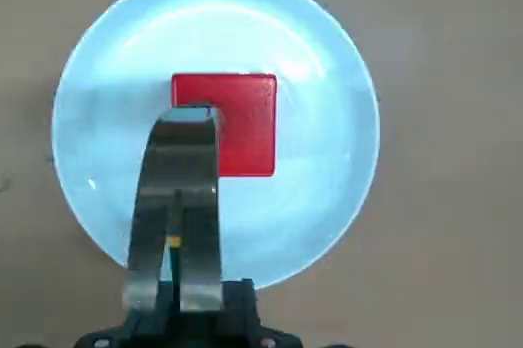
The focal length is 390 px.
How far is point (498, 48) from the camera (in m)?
0.230
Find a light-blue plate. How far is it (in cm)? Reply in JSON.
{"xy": [326, 142], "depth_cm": 23.5}
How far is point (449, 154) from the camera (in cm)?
24.4
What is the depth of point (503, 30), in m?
0.228
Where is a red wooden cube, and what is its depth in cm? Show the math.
Location: (245, 128)
Opposite edges: (224, 73), (224, 176)
Size in pixels = 176 - 73 = 103 px
Physical size ~ 4.9 cm
Distance = focal length * physical size / size in pixels = 390 * 4.9 / 103 = 18.6 cm
